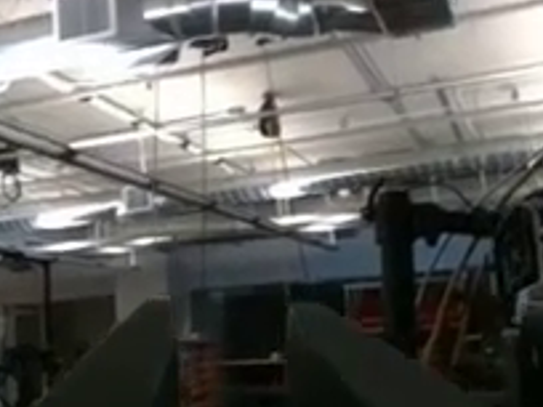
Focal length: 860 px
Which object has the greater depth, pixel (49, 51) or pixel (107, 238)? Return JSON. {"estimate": "pixel (107, 238)"}
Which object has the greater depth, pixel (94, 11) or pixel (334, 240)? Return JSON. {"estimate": "pixel (334, 240)"}
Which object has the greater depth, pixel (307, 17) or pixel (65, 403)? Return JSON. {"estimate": "pixel (307, 17)"}
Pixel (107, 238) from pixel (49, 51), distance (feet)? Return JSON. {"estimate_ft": 6.8}
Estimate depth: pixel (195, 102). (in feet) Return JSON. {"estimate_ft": 17.7}
